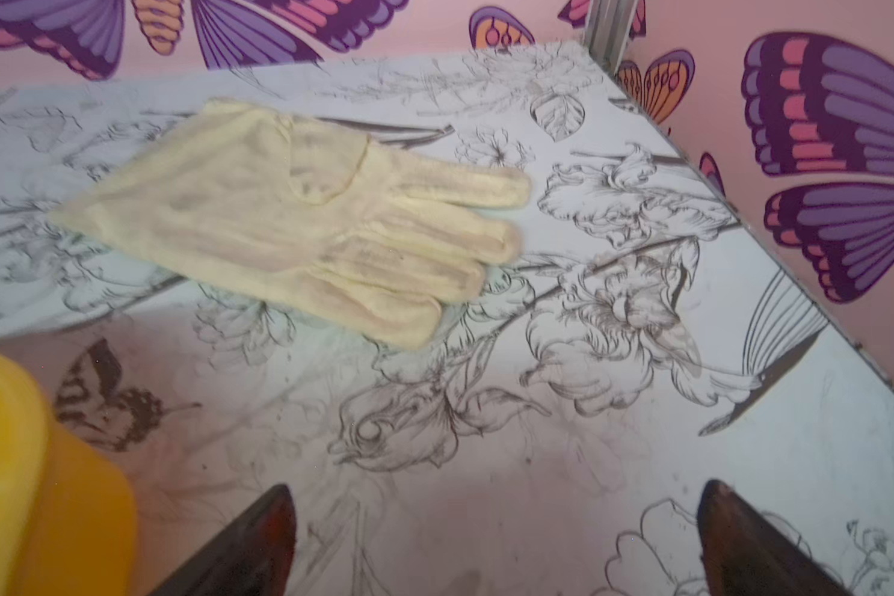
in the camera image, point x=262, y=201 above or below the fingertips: above
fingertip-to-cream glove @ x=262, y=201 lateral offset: 142 millimeters left
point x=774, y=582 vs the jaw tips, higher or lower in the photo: lower
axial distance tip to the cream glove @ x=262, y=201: 175 millimeters
